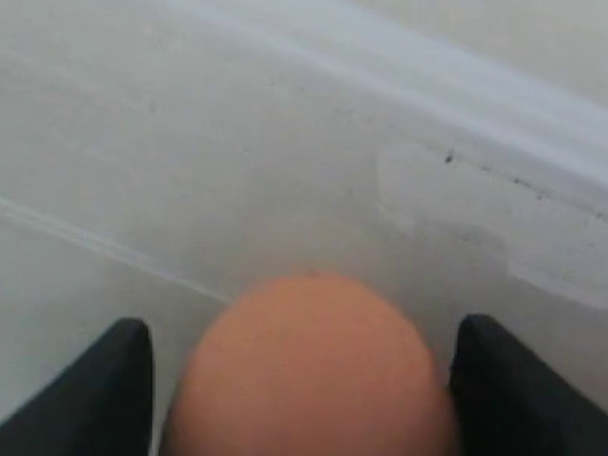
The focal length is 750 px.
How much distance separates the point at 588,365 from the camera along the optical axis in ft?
0.415

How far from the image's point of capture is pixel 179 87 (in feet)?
0.409

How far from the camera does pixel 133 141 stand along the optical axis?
0.414 feet

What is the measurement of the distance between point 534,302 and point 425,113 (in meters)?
0.036

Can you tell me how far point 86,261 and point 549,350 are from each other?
79 millimetres

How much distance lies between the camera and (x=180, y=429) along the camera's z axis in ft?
0.334

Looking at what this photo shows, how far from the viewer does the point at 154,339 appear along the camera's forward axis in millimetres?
110

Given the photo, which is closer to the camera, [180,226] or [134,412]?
[134,412]

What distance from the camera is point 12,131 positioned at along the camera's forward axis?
127 mm

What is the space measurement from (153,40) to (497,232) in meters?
0.066

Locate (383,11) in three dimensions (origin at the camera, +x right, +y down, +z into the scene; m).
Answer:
(0.013, -0.036, 0.121)

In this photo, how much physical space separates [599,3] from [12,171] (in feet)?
0.331

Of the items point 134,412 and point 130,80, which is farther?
point 130,80

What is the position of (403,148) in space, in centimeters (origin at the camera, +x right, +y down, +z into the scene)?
(1.6, -1.3, 12.4)

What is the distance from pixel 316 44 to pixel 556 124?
42 mm

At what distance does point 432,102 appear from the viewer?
12.3 centimetres

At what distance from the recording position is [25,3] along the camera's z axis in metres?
0.124

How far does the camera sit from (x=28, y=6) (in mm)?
124

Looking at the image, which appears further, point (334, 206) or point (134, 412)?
point (334, 206)

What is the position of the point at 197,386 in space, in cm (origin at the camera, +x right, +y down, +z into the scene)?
(-1.4, 2.1, 10.3)

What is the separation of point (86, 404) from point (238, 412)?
0.062 feet
